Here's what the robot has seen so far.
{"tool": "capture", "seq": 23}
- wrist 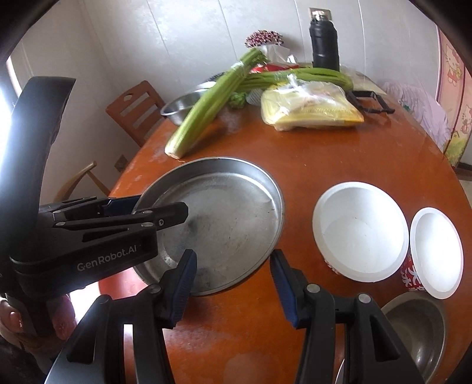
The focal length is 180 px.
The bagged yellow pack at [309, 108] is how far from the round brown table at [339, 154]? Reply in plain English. That's roughly 10.4 centimetres.
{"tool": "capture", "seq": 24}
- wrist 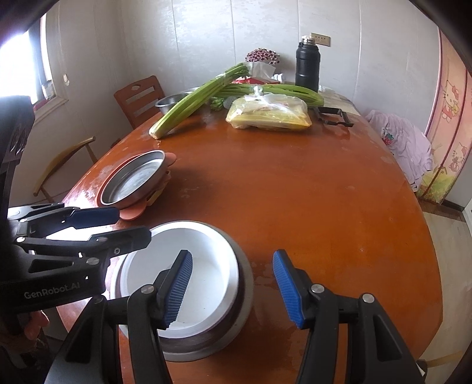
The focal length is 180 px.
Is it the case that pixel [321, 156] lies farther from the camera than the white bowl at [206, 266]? Yes.
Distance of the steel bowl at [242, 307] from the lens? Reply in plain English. About 13.1 centimetres.
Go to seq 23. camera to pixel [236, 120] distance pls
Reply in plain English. Around 40.8 centimetres.
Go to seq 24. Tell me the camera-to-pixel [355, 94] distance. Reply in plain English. Somewhere near 80.4 centimetres.
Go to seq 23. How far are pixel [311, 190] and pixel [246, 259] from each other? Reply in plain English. Best guess: 16.4 centimetres.
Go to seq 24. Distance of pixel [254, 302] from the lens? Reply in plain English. 17.3 centimetres from the camera.
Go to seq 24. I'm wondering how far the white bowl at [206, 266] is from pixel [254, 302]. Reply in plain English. Roughly 6.5 centimetres in a straight line.
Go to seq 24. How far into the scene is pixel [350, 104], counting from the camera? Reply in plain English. 64.4 centimetres, roughly.
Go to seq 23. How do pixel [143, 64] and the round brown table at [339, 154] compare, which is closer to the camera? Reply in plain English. The round brown table at [339, 154], I think.
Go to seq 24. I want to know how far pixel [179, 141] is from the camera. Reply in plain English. Maybe 42.2 centimetres.
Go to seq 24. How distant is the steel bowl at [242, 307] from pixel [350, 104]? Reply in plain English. They're about 95.5 centimetres apart.
